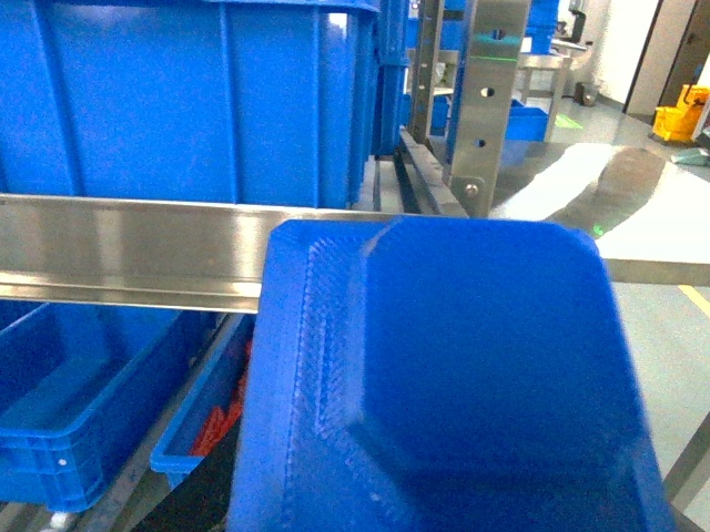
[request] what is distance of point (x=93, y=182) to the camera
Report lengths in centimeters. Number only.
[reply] 36.9
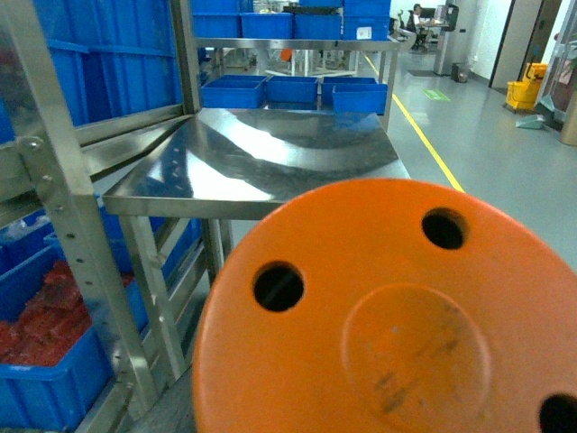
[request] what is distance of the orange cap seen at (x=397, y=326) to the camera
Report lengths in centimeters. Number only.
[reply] 7.2
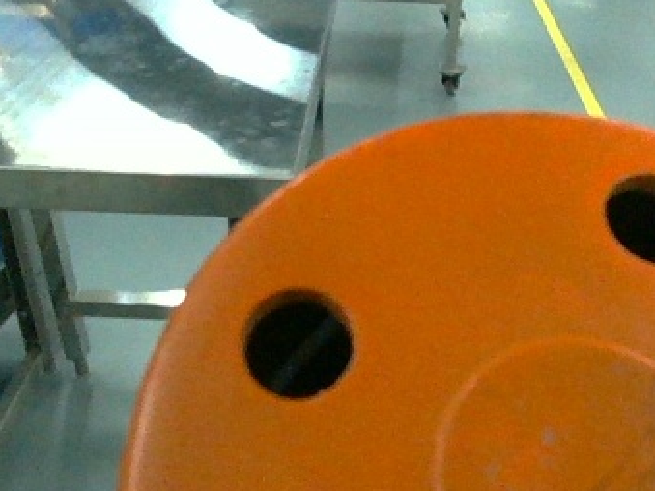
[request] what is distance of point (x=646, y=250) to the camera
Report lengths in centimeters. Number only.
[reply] 8.9
